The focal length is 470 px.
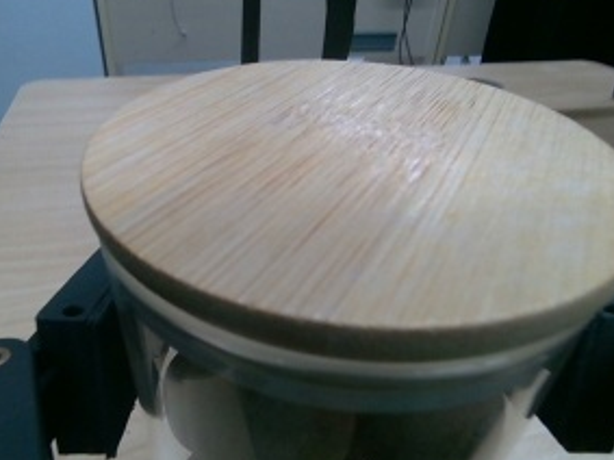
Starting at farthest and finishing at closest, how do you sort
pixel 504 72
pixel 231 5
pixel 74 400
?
pixel 231 5 > pixel 504 72 > pixel 74 400

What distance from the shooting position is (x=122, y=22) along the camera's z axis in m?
1.403

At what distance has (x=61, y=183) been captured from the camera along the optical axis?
315mm

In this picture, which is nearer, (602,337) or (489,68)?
(602,337)

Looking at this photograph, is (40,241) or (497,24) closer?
(40,241)

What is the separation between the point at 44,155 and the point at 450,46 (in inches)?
68.49

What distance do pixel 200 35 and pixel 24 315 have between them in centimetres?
145.5

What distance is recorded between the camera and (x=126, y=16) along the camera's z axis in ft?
4.579

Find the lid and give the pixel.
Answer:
[359,185]

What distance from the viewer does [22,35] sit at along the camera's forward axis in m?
1.341

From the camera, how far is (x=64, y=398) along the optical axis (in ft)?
0.225

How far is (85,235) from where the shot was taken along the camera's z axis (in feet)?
0.880

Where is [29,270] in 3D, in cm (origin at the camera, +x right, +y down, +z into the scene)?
(-14.8, 2.1, 23.8)

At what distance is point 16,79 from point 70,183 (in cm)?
139.0

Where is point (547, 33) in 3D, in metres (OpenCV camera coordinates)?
(0.734, -0.604, 1.507)

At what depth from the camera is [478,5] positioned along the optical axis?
68.09 inches

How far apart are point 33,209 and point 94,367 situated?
26.2 cm

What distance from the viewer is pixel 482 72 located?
2.125 ft
